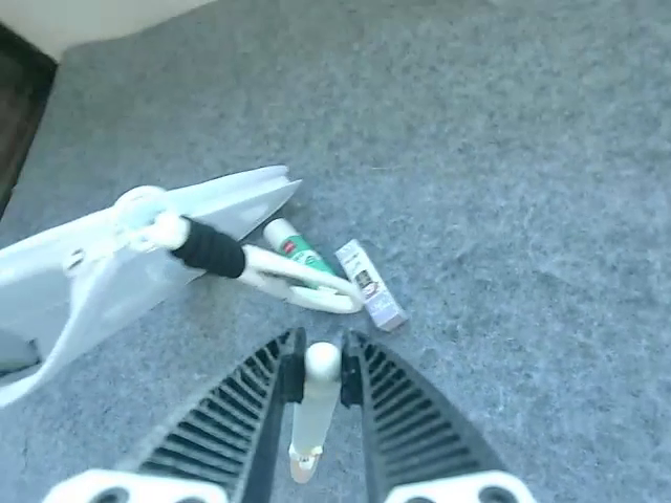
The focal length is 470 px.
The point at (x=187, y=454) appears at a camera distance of 82 mm.
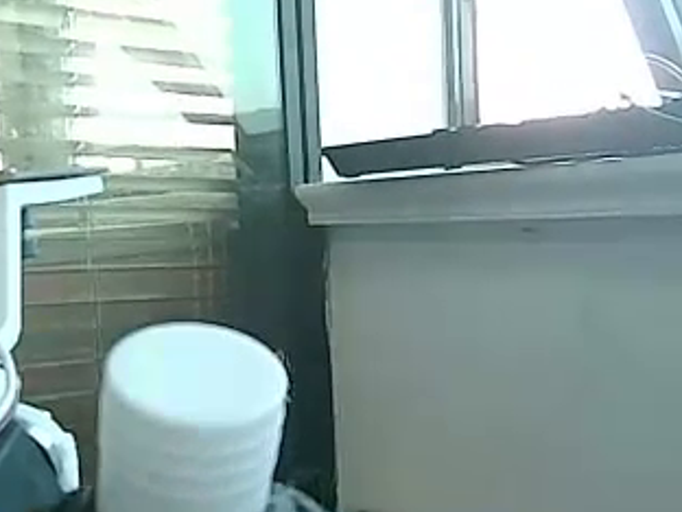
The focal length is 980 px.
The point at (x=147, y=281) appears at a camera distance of 745 mm.
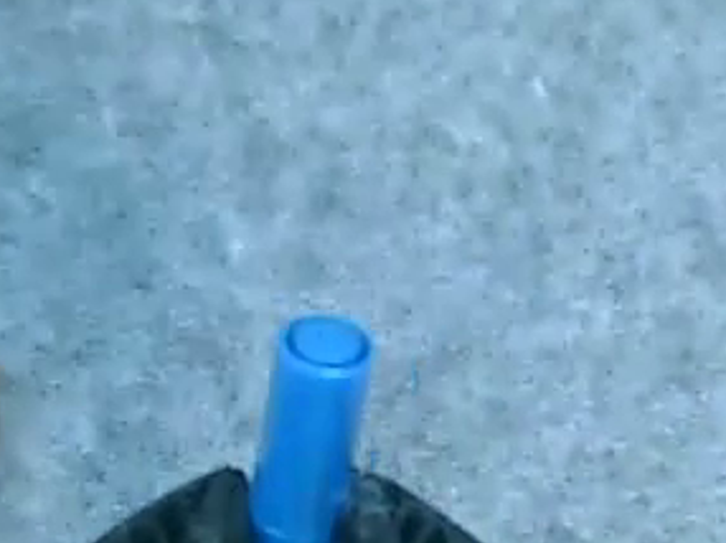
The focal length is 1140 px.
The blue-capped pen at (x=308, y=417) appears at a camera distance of 114 mm.
